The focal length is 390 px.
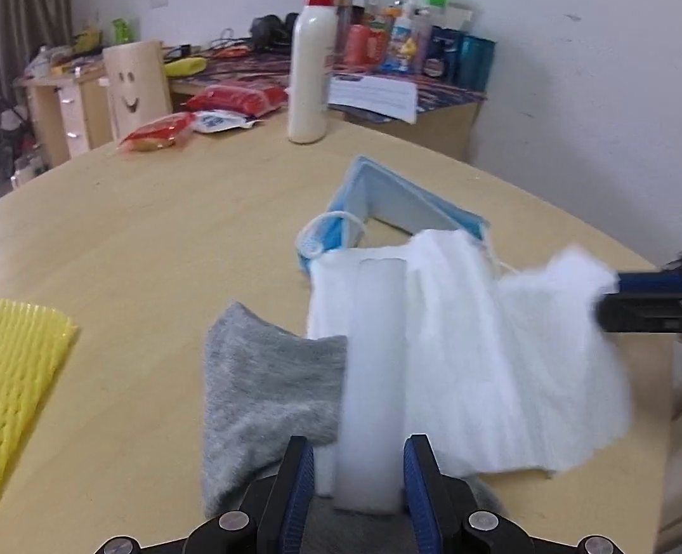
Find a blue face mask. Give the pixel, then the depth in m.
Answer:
(399, 209), 0.241 m

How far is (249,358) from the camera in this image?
13.7 centimetres

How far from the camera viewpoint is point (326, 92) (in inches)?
14.27

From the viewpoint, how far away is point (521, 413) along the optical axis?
0.431 ft

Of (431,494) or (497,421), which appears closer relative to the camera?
(431,494)

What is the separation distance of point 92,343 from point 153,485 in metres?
0.086

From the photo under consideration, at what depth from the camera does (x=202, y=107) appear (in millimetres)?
459

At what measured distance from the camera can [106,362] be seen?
6.20 inches

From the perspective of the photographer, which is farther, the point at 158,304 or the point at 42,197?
the point at 42,197

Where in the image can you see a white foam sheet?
(488, 362)

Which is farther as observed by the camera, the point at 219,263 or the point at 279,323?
the point at 219,263

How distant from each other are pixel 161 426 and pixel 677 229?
1.044 metres

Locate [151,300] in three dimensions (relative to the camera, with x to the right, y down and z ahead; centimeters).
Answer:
(-10.1, 0.9, 19.2)

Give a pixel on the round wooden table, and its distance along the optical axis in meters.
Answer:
(151, 235), 0.240 meters

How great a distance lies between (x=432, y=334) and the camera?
0.144m

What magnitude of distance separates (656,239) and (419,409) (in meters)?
0.963

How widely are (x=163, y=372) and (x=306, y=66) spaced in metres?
0.295

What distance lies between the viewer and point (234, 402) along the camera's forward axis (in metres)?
0.127

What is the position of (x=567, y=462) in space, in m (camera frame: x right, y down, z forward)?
(0.099, 0.077, 0.135)

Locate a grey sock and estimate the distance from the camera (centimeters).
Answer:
(266,387), 13.0 centimeters

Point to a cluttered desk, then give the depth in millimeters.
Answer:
(393, 63), 863 millimeters

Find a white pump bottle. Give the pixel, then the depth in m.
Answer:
(310, 76), 0.332 m

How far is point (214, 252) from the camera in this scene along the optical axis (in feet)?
0.747
